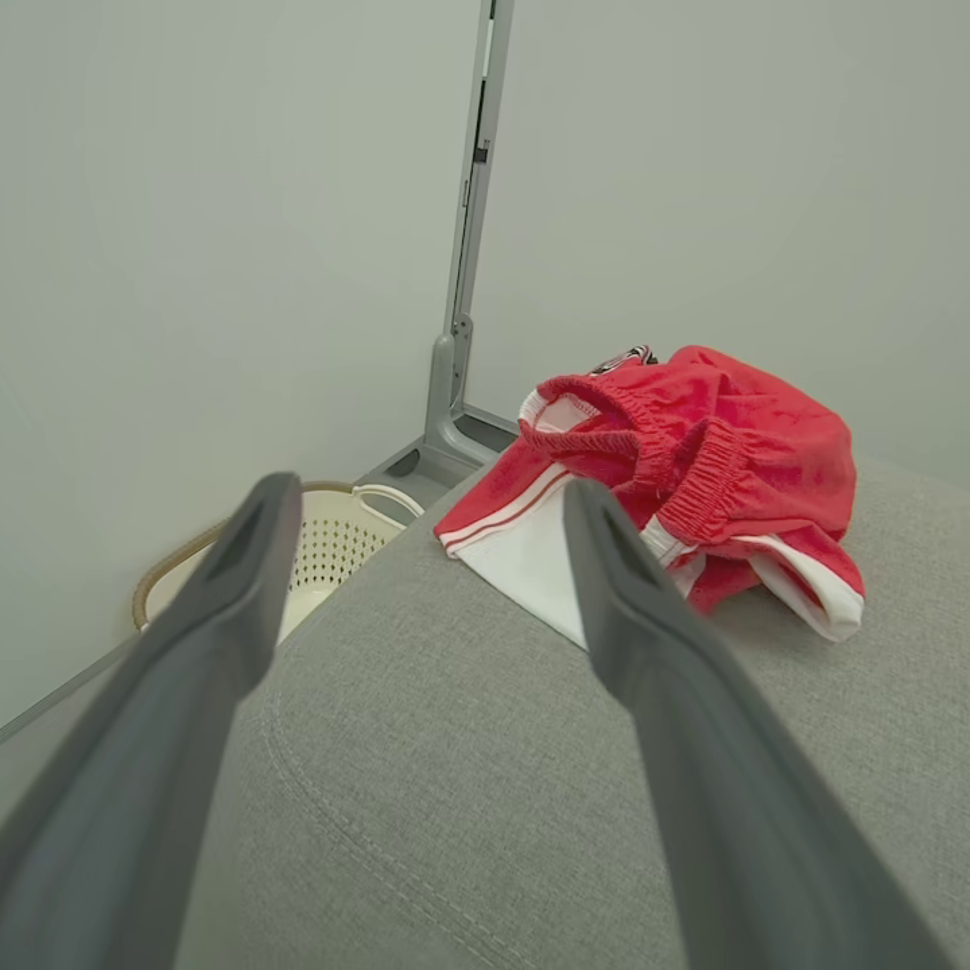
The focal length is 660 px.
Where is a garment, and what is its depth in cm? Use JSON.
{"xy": [714, 449], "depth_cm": 29.5}
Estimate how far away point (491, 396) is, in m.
1.129
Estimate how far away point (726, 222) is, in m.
0.816
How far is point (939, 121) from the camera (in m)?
0.662
